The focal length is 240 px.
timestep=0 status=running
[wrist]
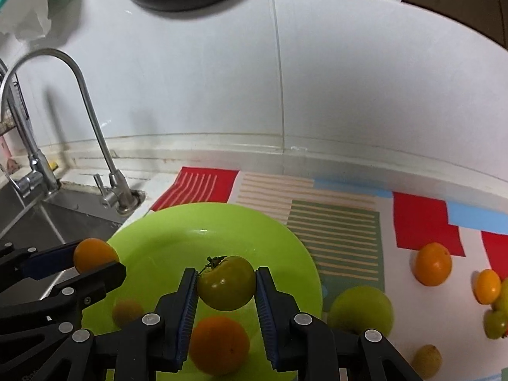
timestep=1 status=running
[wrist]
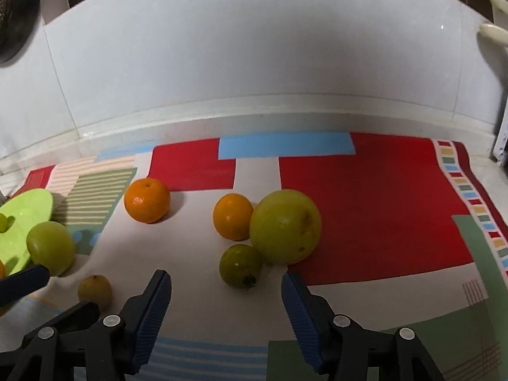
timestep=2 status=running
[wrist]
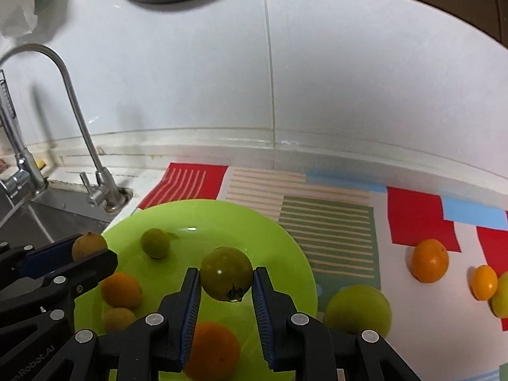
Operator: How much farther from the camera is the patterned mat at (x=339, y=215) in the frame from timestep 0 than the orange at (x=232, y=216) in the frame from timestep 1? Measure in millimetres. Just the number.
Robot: 78
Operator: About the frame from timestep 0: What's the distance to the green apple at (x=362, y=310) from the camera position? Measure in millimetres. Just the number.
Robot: 123
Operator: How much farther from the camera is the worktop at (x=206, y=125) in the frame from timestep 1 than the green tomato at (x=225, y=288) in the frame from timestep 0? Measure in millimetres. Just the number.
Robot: 178
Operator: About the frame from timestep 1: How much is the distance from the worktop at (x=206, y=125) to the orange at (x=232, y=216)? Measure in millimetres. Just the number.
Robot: 158
